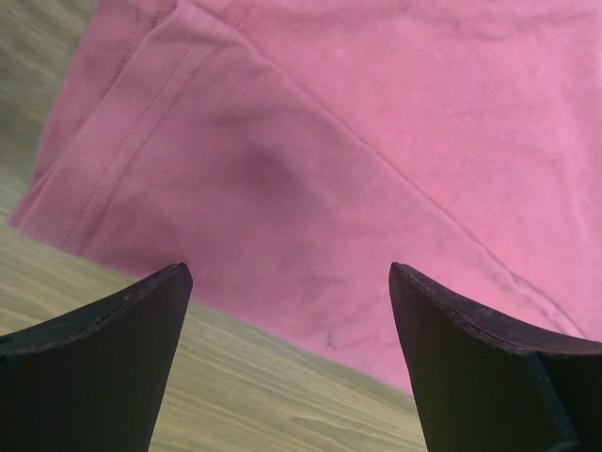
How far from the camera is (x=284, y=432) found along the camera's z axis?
0.237 m

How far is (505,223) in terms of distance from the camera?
0.691 feet

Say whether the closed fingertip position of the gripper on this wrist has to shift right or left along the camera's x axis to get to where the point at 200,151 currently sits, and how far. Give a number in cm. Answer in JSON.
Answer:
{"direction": "left", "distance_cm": 3.9}

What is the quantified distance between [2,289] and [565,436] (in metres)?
0.206

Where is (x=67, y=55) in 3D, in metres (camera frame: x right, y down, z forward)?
(-0.088, -0.066, 0.136)

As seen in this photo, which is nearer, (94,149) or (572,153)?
(94,149)

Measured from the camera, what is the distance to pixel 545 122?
19.1cm

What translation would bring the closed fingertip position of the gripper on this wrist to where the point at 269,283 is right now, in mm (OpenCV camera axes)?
(-12, 11, 42)

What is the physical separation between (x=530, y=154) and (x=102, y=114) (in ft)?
0.687

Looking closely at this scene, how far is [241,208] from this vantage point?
0.567 ft

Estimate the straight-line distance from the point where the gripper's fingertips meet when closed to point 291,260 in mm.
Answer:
40

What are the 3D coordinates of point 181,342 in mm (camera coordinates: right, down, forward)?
(-65, 59, 194)

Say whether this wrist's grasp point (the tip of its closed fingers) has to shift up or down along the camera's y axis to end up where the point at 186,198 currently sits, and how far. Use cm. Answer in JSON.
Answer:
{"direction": "up", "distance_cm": 3.1}

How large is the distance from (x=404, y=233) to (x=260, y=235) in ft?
0.256

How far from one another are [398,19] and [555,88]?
94mm

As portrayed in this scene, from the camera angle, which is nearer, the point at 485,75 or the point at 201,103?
the point at 201,103

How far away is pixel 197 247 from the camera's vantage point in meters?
0.175

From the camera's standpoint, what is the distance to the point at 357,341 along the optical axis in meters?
0.220

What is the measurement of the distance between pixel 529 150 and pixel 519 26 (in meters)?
0.061

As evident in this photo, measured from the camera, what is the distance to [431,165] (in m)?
0.186

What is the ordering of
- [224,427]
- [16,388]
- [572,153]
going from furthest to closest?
[224,427] > [572,153] > [16,388]

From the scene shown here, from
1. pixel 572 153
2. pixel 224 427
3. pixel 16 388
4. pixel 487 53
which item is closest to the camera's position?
pixel 16 388

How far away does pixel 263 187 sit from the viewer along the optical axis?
17.1cm

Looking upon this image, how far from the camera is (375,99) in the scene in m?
0.167

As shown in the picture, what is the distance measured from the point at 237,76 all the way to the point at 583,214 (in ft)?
0.708

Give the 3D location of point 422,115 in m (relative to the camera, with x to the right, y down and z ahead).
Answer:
(0.057, -0.055, 0.175)
